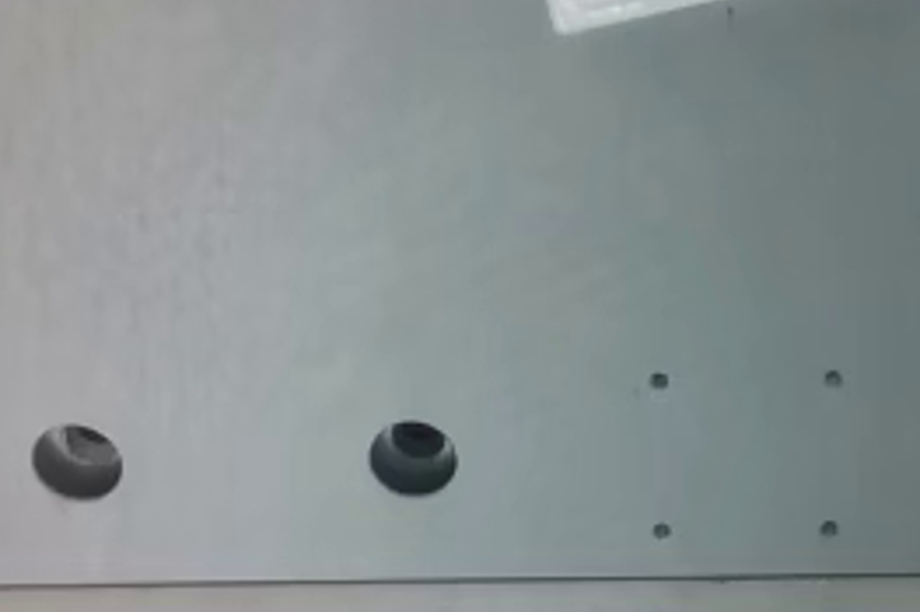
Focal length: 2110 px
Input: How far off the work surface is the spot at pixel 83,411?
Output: 0.0 cm
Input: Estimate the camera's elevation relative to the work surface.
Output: 39.0 cm
